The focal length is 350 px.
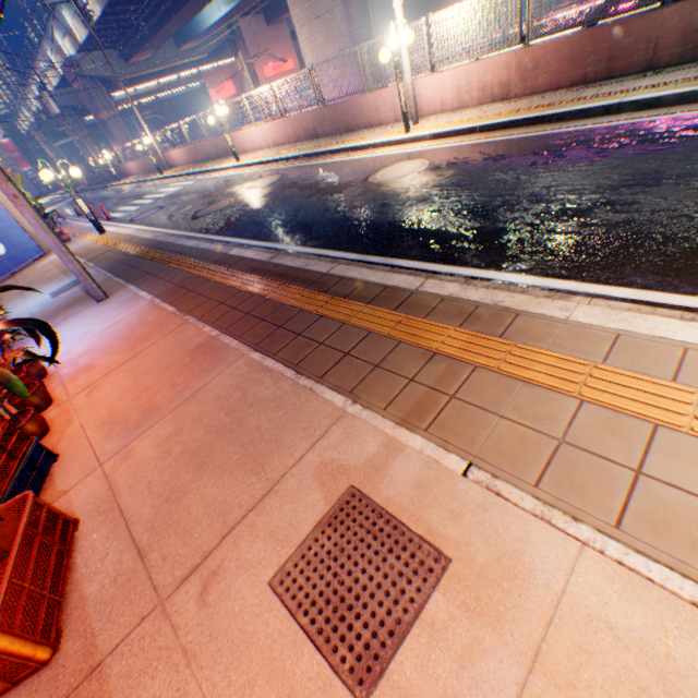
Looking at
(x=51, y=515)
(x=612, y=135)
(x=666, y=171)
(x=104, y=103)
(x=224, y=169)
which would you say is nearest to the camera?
(x=51, y=515)

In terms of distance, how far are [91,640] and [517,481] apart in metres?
2.40

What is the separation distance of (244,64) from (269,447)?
21622 mm

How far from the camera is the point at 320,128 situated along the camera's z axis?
14.0 meters

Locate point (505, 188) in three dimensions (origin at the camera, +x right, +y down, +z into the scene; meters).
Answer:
(2.43, -2.50, 5.43)

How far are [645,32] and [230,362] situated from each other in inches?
400

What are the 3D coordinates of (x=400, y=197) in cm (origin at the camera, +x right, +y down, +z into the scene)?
(97, -282, 651)

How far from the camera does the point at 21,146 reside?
71.1m

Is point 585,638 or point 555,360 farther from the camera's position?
point 555,360

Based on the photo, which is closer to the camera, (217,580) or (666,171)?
(217,580)

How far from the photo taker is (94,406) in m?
3.62

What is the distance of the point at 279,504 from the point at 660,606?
180 centimetres

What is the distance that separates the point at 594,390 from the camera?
210cm

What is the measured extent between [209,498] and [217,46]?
4915 centimetres

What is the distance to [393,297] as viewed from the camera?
3.56 meters

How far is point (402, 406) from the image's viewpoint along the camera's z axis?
2438 millimetres

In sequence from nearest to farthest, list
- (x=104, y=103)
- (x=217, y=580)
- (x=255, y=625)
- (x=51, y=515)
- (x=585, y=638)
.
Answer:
(x=585, y=638)
(x=255, y=625)
(x=217, y=580)
(x=51, y=515)
(x=104, y=103)

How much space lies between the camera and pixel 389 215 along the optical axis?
5.98 m

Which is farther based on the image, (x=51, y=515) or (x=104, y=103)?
(x=104, y=103)

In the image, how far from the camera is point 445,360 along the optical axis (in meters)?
2.66

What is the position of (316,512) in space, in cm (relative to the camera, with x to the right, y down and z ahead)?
(-19, 95, 203)

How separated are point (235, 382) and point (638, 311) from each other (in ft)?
11.2

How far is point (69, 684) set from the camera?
1.72 meters
